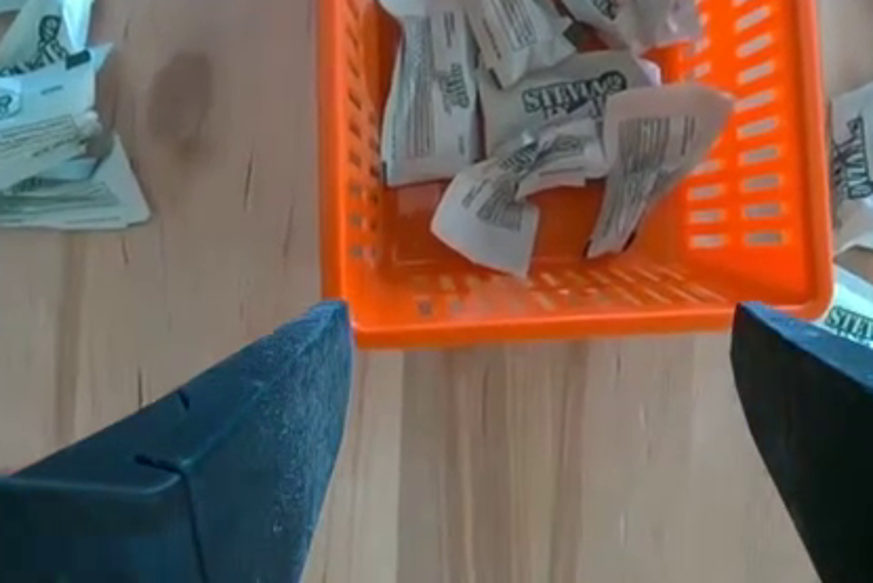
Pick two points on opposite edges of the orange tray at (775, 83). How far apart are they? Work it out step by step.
Actual size ≈ 11.4 cm
Opposite edges: (319, 90), (822, 79)
Size in pixels = √((822 − 319)² + (90 − 79)²) = 503 px
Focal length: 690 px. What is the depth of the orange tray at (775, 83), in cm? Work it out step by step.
Distance from the camera = focal length × actual size ÷ size in pixels = 690 × 11.4 ÷ 503 = 15.6 cm
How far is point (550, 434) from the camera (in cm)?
20.1
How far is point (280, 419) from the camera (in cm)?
7.8
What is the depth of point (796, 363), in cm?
8.7
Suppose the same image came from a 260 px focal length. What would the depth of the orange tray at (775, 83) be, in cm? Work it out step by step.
Distance from the camera = focal length × actual size ÷ size in pixels = 260 × 11.4 ÷ 503 = 5.9 cm
